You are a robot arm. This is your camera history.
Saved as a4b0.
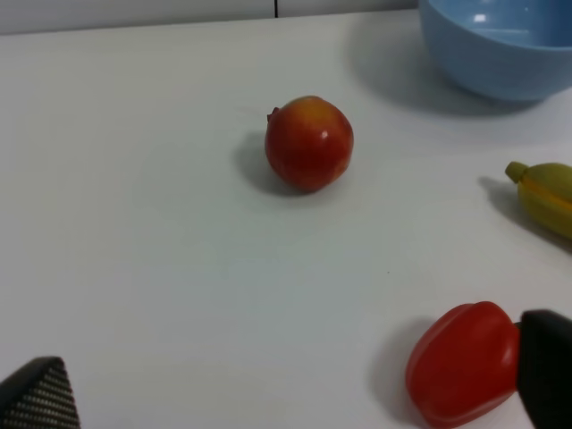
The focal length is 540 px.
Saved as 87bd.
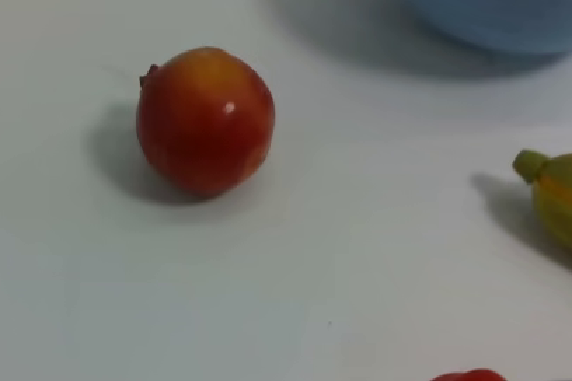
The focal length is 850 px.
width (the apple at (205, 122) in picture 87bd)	0.07 m.
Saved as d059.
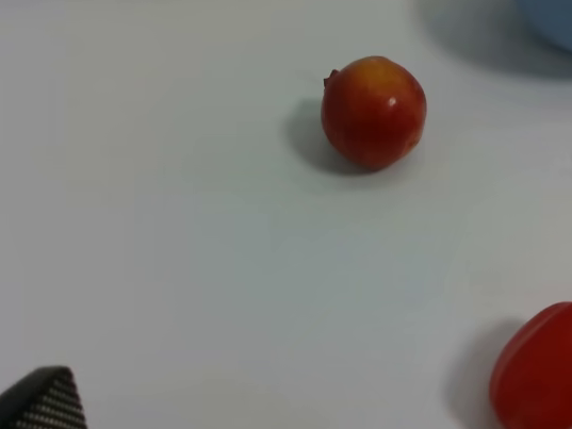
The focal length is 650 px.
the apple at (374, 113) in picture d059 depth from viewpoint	0.43 m.
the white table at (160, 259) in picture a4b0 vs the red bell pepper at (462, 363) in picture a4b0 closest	The red bell pepper.
